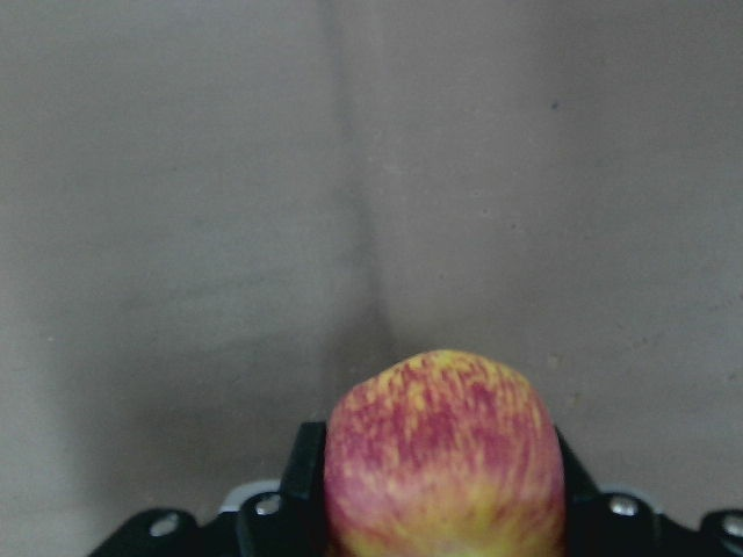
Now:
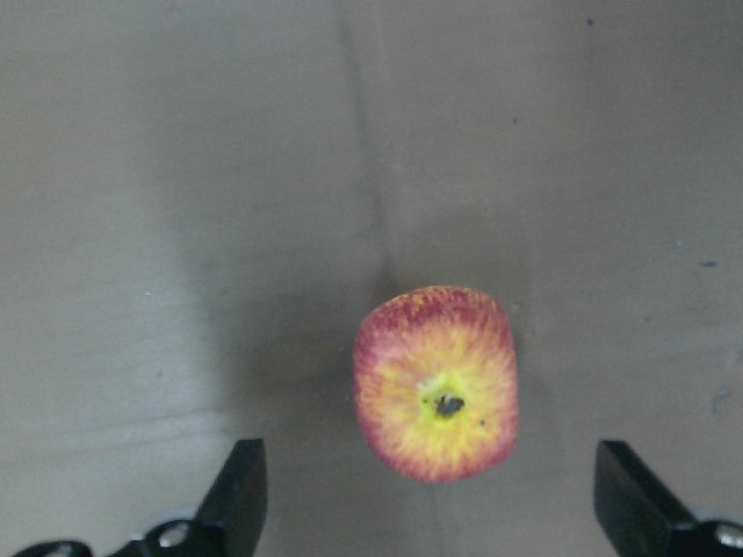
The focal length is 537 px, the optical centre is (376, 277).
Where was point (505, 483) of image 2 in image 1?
out of view
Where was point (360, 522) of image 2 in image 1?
out of view
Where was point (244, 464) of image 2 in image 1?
on the gripper
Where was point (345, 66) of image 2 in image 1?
out of view
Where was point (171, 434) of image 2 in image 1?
out of view
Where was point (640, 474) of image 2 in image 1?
on the gripper
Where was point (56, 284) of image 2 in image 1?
out of view
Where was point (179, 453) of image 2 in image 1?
out of view
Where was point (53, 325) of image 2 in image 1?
out of view
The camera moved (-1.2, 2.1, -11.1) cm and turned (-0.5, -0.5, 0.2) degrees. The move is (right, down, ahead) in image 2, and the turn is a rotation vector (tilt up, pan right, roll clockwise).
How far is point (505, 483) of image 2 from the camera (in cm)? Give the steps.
In image 1: out of view, so can't triangulate
Depth by eye ≈ 28.3 cm
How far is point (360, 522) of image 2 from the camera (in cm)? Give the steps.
In image 1: out of view, so can't triangulate
Depth by eye ≈ 28.6 cm
